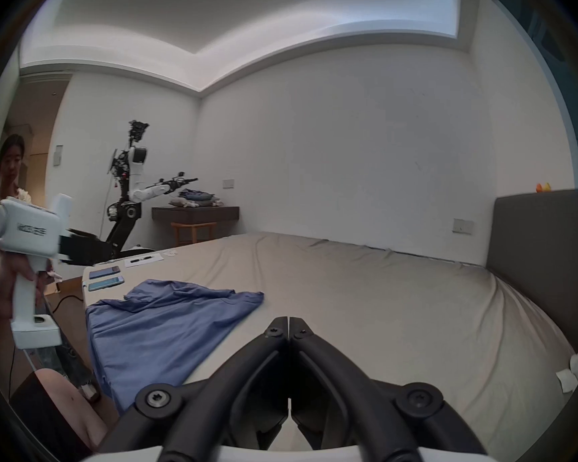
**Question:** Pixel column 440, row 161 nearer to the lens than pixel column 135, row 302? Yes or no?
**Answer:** no

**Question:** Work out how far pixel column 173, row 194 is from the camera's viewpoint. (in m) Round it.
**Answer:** 2.1 metres

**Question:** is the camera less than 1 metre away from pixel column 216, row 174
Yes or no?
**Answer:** no

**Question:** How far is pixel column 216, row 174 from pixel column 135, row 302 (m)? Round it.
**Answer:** 2.0 metres

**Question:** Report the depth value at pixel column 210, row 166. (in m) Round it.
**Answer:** 2.1 metres

